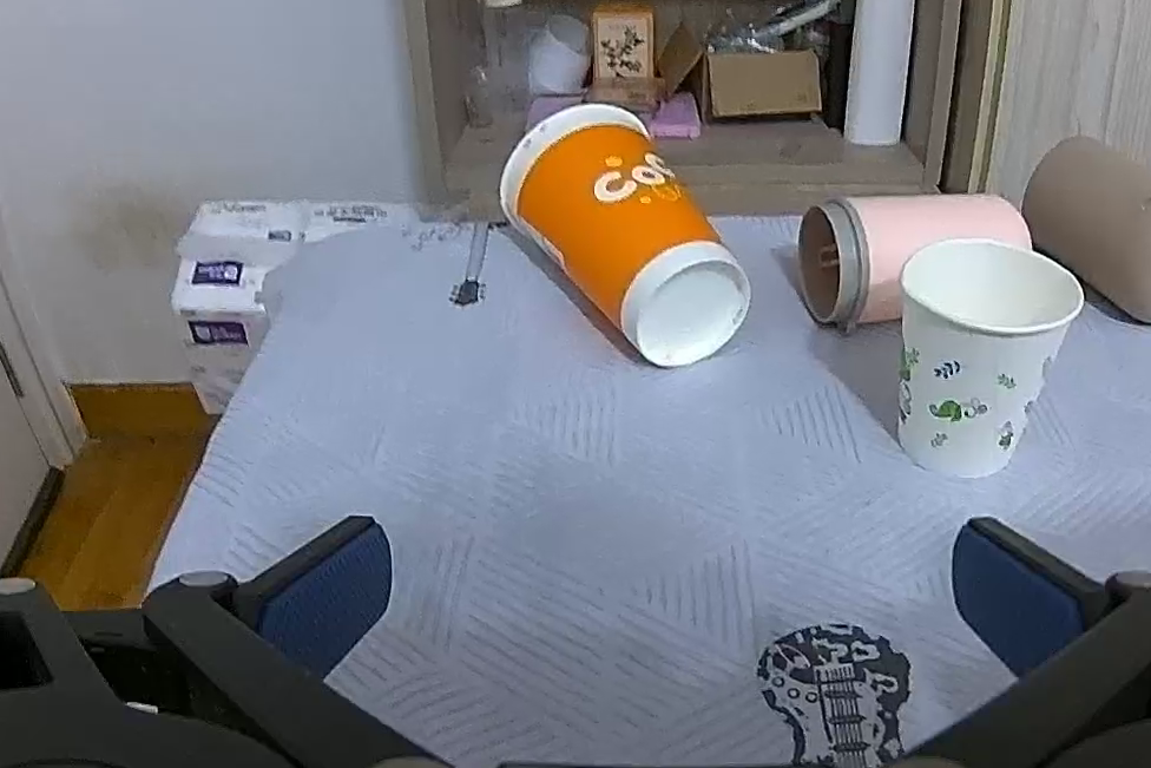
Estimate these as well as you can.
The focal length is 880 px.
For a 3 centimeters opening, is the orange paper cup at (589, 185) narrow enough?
no

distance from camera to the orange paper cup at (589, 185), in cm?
42.4 centimeters

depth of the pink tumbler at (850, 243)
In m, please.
0.407 meters

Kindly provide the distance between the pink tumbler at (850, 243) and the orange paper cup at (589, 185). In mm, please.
129 millimeters

